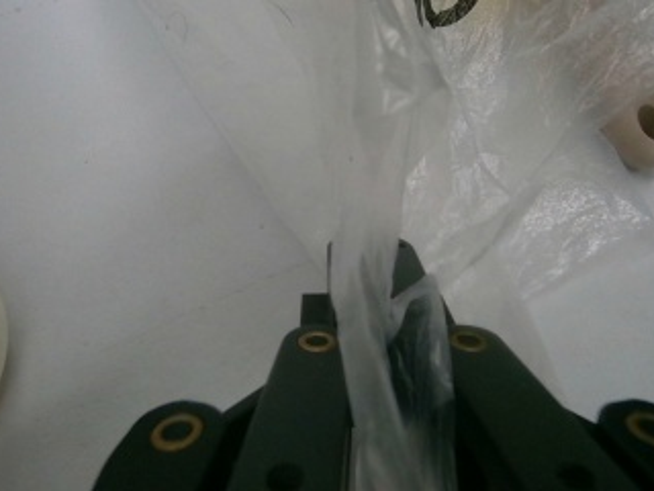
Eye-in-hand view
When you look at this picture and think about how far things are from the camera, which would you say is nearer, point (436, 260) or point (21, 185)?
point (436, 260)
When you look at this picture and think about how far things are from the camera, which would you say is nearer, the bag at (501, 123) or point (209, 402)?
point (209, 402)
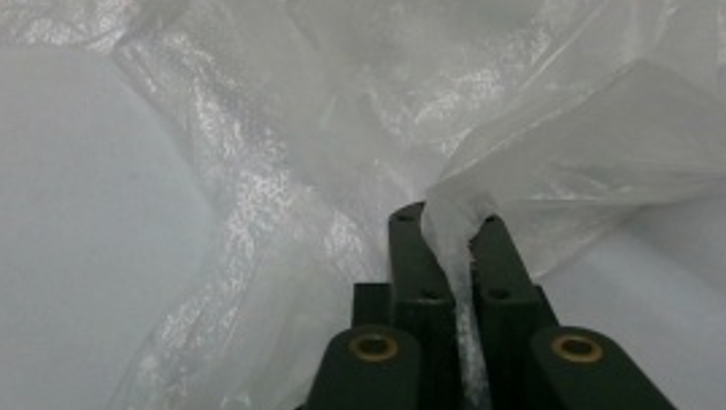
When you look at this picture and think about how far things are from the camera, which would you say is nearer, point (662, 368) or point (508, 335)?
point (508, 335)
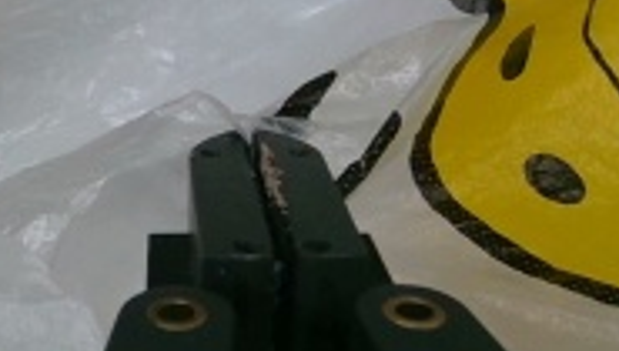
When you look at this picture and think about how far things are from the camera, which would you say is nearer, point (259, 142) or point (332, 8)?
point (259, 142)
